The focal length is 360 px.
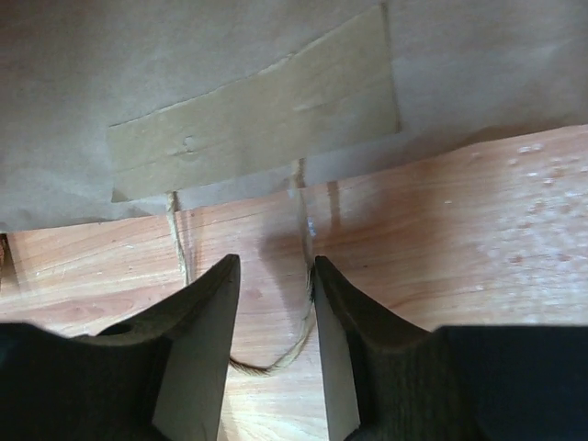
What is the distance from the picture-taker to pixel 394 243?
0.452ft

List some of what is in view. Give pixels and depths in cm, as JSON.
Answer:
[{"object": "kraft wall", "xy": [258, 120], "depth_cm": 15.7}]

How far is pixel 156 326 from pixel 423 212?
0.324 feet

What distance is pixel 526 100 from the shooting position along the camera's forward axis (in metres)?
0.114

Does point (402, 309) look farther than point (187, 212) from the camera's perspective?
No

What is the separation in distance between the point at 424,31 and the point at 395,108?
0.090ft

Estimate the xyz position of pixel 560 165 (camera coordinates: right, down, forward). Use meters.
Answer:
(0.086, -0.017, 0.113)

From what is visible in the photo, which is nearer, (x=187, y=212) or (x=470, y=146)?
(x=470, y=146)

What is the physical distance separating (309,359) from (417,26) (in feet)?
0.461

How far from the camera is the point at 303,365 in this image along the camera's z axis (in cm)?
16.1

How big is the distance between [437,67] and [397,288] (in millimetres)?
82

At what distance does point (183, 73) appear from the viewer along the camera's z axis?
171mm

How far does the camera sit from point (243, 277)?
0.555ft

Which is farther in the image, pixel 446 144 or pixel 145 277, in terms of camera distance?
pixel 145 277

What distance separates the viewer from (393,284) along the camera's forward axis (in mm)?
140

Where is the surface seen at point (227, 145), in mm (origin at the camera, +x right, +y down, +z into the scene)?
(-30, -33, 165)

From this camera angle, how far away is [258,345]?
170 mm

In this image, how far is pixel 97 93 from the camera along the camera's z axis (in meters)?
0.197
